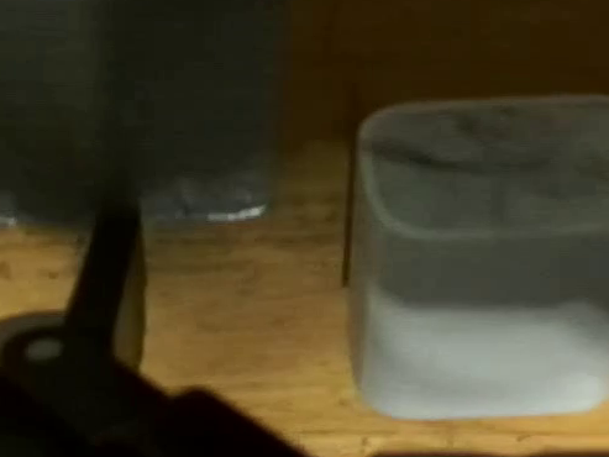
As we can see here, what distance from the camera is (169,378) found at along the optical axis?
18.0 cm

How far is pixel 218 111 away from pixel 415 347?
0.146ft

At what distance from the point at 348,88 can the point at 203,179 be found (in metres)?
0.03

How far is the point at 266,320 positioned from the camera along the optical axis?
0.17 m

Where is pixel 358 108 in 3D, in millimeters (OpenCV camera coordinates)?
(8, -18, 134)

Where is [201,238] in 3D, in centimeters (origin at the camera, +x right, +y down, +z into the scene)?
(-1.7, 0.2, 15.2)

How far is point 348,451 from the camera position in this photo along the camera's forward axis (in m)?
0.20

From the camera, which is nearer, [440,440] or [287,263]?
[287,263]

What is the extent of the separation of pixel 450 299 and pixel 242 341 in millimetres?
60

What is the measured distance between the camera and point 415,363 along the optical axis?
0.439 feet

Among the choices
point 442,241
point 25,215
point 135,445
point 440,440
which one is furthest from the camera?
point 440,440

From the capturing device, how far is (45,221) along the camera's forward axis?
145 mm

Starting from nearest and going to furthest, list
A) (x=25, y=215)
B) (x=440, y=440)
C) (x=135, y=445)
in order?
1. (x=135, y=445)
2. (x=25, y=215)
3. (x=440, y=440)

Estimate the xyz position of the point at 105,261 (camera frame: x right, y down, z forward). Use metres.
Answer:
(-0.030, 0.005, 0.133)

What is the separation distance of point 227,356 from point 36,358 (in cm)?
7.2

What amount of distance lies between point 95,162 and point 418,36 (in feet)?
0.17

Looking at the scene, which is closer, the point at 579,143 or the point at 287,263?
the point at 579,143

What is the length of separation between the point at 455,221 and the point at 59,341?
0.170 feet

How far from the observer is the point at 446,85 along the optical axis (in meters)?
0.13

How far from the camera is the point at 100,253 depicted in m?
0.14

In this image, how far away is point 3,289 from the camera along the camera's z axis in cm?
15.8

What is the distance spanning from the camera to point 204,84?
0.13m

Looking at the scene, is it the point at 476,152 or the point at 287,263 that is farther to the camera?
the point at 287,263
